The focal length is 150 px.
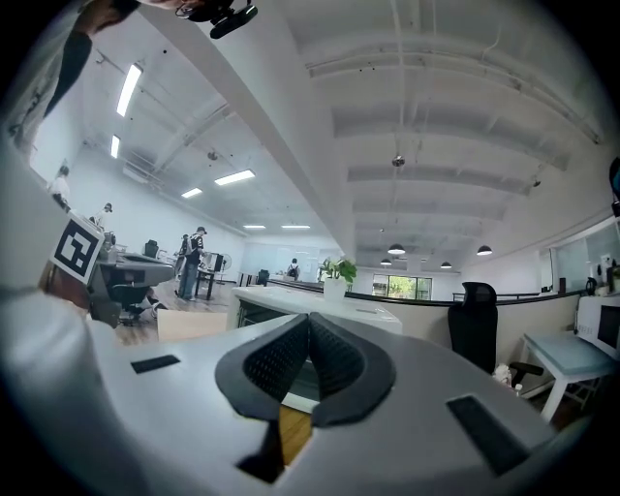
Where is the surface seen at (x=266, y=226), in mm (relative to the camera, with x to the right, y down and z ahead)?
(-2065, -867, 6564)

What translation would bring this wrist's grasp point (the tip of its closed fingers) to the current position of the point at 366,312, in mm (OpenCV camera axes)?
(134, 103, 202)

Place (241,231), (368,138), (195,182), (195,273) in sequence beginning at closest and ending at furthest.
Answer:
(368,138) < (195,273) < (195,182) < (241,231)

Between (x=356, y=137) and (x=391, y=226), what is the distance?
3.798 meters

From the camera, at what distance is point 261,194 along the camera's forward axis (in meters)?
4.797

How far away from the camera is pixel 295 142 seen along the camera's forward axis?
1242 millimetres

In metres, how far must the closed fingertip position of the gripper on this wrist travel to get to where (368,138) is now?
3.106

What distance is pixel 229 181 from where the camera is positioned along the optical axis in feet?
9.309

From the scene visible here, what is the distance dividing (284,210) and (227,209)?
106.25 inches

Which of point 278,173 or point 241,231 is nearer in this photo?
point 278,173

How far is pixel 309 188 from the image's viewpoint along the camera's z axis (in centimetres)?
173.7

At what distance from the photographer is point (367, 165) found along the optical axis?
2.930 m

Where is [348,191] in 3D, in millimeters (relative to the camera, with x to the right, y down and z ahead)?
(1011, -1486, 3860)

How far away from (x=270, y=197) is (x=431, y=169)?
187.85 inches

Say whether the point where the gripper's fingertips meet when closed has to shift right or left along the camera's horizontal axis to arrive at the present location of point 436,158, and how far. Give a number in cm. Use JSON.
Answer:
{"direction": "right", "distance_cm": 253.3}

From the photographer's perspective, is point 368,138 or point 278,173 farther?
point 278,173

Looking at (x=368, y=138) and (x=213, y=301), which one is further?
(x=213, y=301)

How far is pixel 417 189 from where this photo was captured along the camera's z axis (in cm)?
317.0

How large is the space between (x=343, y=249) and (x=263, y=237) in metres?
3.763

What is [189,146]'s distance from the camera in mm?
2594

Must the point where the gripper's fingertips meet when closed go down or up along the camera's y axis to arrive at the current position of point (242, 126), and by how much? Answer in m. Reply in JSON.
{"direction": "up", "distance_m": 2.337}

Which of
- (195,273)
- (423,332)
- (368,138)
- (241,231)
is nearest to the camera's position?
(423,332)

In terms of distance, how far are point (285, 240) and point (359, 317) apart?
6032 mm

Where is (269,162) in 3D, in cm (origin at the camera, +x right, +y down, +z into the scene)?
(-102.5, -202.5, 324.0)

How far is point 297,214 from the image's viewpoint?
6017mm

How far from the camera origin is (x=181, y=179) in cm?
397.6

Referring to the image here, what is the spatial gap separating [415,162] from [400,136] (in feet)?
2.622
